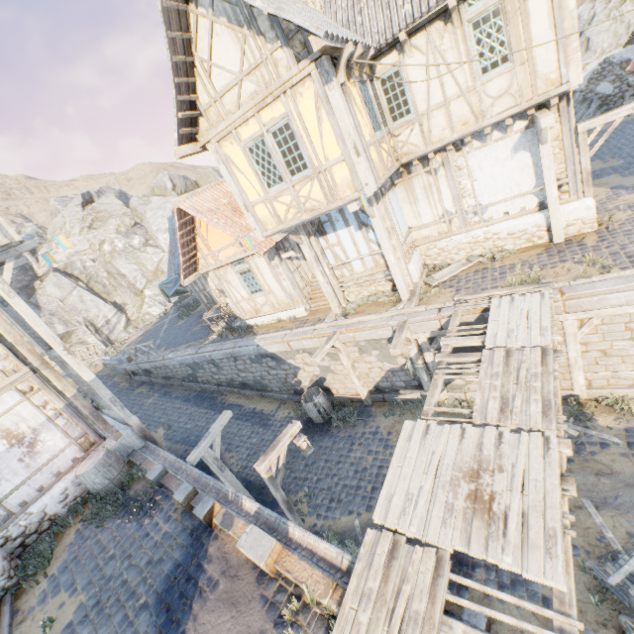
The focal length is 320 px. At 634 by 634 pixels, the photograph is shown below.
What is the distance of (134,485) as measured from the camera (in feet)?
29.6

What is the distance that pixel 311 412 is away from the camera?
487 inches

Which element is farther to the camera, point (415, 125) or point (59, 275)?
point (59, 275)

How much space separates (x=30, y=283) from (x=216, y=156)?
4319 centimetres

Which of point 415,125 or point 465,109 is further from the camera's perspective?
point 415,125

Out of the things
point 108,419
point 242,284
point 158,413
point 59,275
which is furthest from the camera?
point 59,275

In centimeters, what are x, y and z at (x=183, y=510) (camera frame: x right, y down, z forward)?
(-309, 449, 735)

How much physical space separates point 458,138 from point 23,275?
48.7 meters

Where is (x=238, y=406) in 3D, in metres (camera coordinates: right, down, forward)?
(-3.82, 4.34, 15.36)

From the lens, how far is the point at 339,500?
949cm

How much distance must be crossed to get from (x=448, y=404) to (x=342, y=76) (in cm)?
963

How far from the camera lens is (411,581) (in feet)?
13.5

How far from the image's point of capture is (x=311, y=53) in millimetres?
6797

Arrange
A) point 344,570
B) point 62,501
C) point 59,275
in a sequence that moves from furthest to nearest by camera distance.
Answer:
point 59,275, point 62,501, point 344,570

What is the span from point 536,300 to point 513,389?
9.72ft

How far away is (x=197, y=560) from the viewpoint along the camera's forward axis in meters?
6.10

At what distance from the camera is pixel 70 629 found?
6066 millimetres

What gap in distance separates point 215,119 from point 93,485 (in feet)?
34.6

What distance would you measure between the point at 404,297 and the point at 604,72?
20.8 m

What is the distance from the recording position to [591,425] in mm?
8094

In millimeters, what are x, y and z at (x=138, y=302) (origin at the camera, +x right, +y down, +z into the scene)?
(-22580, -1814, 40031)

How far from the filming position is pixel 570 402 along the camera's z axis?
8.66 meters

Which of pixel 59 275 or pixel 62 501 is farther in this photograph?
pixel 59 275
